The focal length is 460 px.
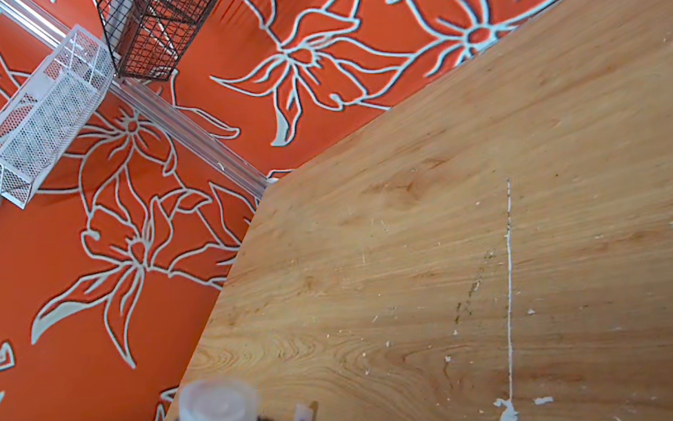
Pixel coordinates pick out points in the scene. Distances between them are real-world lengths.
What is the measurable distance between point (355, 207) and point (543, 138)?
0.228 meters

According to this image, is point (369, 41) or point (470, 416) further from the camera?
point (369, 41)

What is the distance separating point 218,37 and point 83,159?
1.062 ft

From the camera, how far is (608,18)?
426 mm

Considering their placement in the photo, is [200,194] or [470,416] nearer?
[470,416]

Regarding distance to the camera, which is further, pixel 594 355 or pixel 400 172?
pixel 400 172

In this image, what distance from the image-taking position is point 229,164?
91.1 centimetres

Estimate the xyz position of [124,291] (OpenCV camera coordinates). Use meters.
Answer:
(-0.363, 0.132, 0.744)

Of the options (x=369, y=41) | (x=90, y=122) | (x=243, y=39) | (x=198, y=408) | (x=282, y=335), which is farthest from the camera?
(x=90, y=122)

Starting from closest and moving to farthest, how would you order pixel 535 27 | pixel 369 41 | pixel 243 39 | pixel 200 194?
pixel 535 27, pixel 369 41, pixel 243 39, pixel 200 194

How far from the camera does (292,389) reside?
1.566 ft

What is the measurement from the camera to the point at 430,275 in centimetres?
41.7

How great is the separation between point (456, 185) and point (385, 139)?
0.181 metres

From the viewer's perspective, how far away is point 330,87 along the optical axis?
70.5 cm

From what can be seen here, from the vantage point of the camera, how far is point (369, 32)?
611 mm

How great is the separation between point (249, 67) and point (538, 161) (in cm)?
46.4

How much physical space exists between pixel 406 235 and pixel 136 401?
0.531m

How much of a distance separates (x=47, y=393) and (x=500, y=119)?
0.693 meters

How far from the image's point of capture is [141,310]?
2.475ft

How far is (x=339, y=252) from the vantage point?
0.555 m

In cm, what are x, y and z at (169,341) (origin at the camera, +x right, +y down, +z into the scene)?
(-29.1, 21.4, 77.4)

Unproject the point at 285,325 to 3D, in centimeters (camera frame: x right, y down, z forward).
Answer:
(-6.4, 12.6, 55.7)

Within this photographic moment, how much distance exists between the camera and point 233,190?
3.042ft
